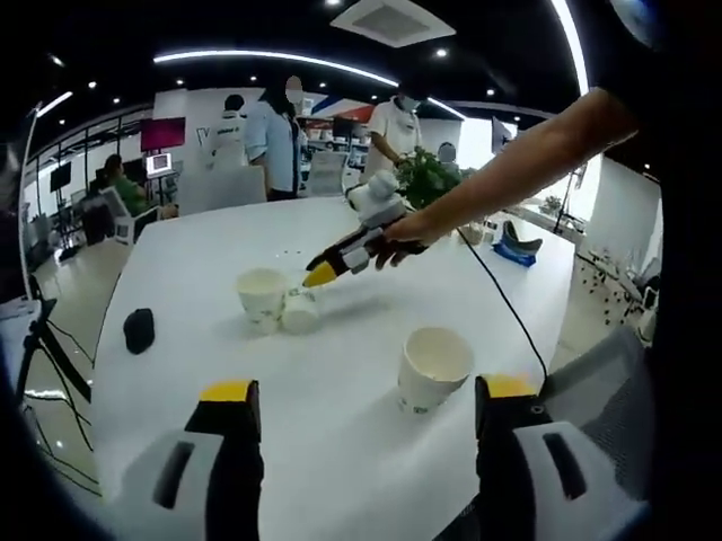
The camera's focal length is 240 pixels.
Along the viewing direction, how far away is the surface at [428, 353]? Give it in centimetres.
About 24.1 centimeters

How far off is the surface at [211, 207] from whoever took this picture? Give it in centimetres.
About 88.2 centimeters

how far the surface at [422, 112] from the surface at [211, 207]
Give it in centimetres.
About 644.7 centimeters

